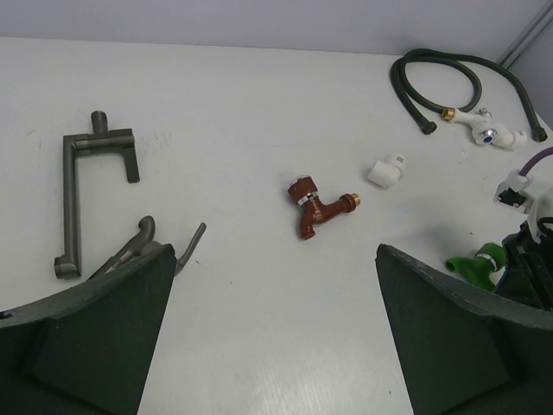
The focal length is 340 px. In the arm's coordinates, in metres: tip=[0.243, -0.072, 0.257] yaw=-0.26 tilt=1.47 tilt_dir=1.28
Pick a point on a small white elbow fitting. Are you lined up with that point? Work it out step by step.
Small white elbow fitting: at (386, 172)
Spot straight below the gripper: (221, 357)
Gap right in the image ≈ 0.222 m
Gap up in the image ≈ 0.263 m
Image right, in the arm's axes = (cos(yaw), sin(yaw)) = (cos(-0.26), sin(-0.26)) = (0.966, -0.257)
Image up, in the arm's axes = (-sin(yaw), cos(yaw)) = (0.257, 0.966)
Move = gap right * image right + gap up * image up = 0.222 * (0.966, -0.257) + 0.263 * (0.257, 0.966) = (0.282, 0.197) m
Target = tip + move = (0.243, -0.072) + (0.282, 0.197) = (0.525, 0.125) m
Length of the move = sqrt(0.282^2 + 0.197^2) = 0.344 m
Lined up (within 0.02 m)? 0.344 >= 0.02, so no
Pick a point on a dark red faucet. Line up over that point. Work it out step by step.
Dark red faucet: at (302, 192)
Spot straight below the gripper: (221, 357)
Gap right in the image ≈ 0.087 m
Gap up in the image ≈ 0.203 m
Image right, in the arm's axes = (cos(yaw), sin(yaw)) = (cos(-0.26), sin(-0.26)) = (0.966, -0.257)
Image up, in the arm's axes = (-sin(yaw), cos(yaw)) = (0.257, 0.966)
Move = gap right * image right + gap up * image up = 0.087 * (0.966, -0.257) + 0.203 * (0.257, 0.966) = (0.136, 0.174) m
Target = tip + move = (0.243, -0.072) + (0.136, 0.174) = (0.379, 0.102) m
Length of the move = sqrt(0.136^2 + 0.174^2) = 0.221 m
Lined up before the move (within 0.02 m)? 0.221 >= 0.02, so no
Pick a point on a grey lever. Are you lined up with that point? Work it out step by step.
Grey lever: at (102, 142)
Spot straight below the gripper: (221, 357)
Gap right in the image ≈ -0.177 m
Gap up in the image ≈ 0.247 m
Image right, in the arm's axes = (cos(yaw), sin(yaw)) = (cos(-0.26), sin(-0.26)) = (0.966, -0.257)
Image up, in the arm's axes = (-sin(yaw), cos(yaw)) = (0.257, 0.966)
Move = gap right * image right + gap up * image up = -0.177 * (0.966, -0.257) + 0.247 * (0.257, 0.966) = (-0.108, 0.284) m
Target = tip + move = (0.243, -0.072) + (-0.108, 0.284) = (0.135, 0.212) m
Length of the move = sqrt((-0.108)^2 + 0.284^2) = 0.304 m
Lined up (within 0.02 m)? 0.304 >= 0.02, so no
